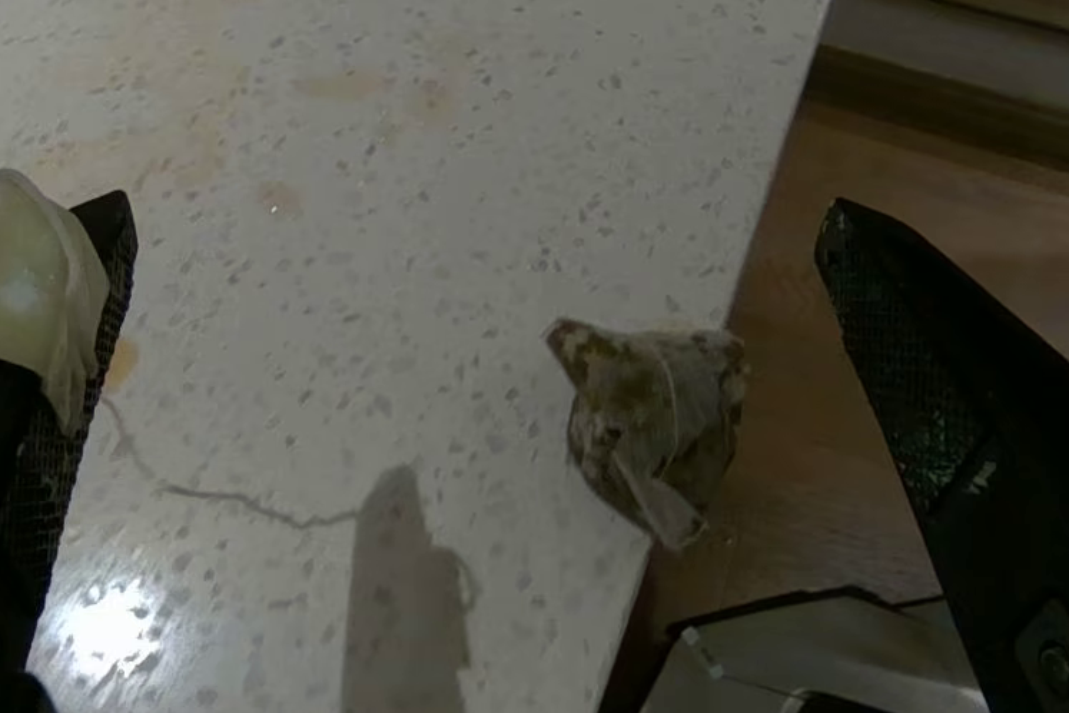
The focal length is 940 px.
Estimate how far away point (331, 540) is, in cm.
18.0
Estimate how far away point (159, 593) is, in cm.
17.7
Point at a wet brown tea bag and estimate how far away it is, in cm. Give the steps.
Pixel: (650, 431)
Opposite edges: (634, 523), (648, 330)
Size in the image = √((648 − 634)² + (523 − 330)²) = 194 px
True size ≈ 3.6 cm
Depth = focal length × true size ÷ size in the image = 940 × 3.6 ÷ 194 = 17.4 cm
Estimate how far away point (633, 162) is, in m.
0.219
